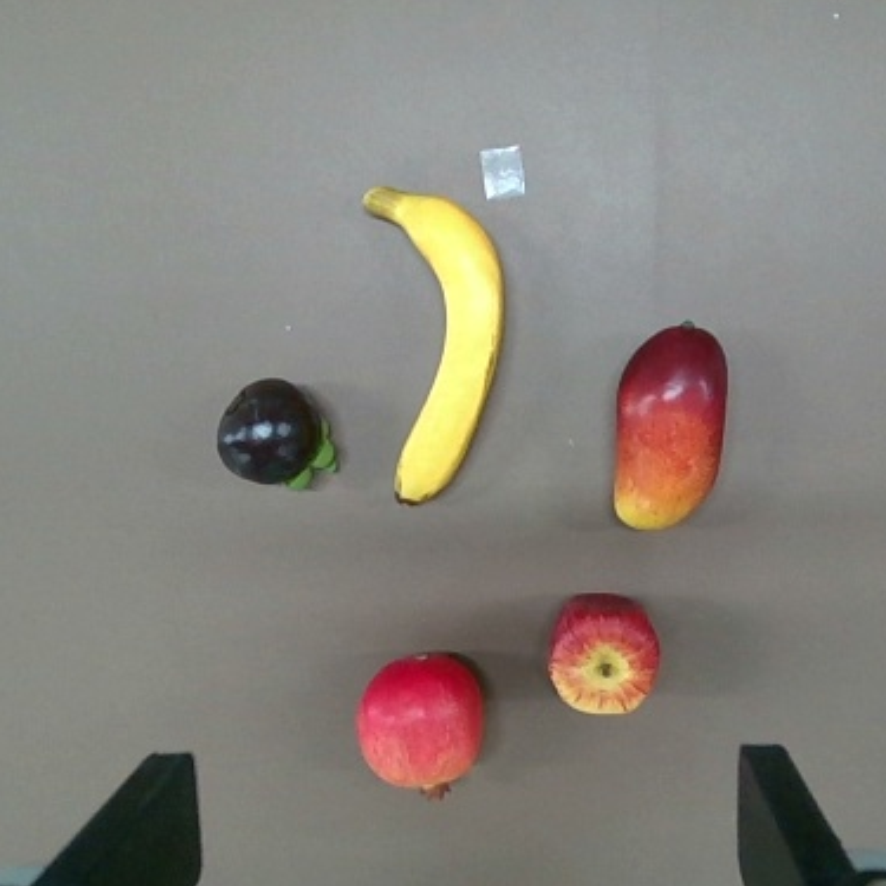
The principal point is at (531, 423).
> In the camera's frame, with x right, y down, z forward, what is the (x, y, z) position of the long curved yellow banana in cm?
-5.4, -11.5, 53.2
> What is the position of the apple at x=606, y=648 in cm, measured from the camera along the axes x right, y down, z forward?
4.2, 12.8, 52.3
